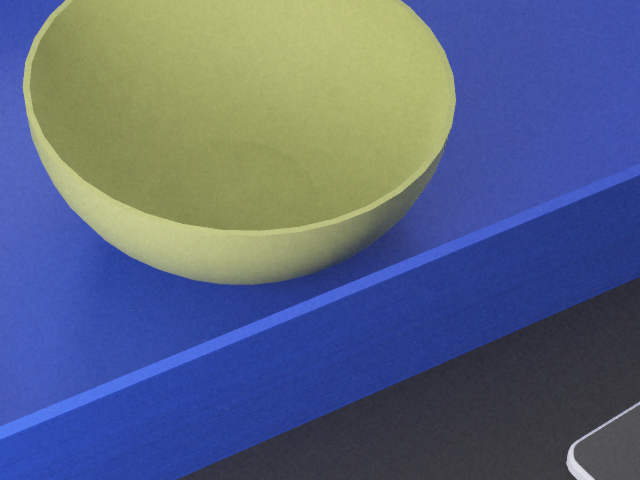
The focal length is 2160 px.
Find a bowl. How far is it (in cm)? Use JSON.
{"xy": [239, 127], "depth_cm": 107.4}
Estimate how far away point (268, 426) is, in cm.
94.2
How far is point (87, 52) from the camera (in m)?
1.042
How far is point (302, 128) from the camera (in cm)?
107.2
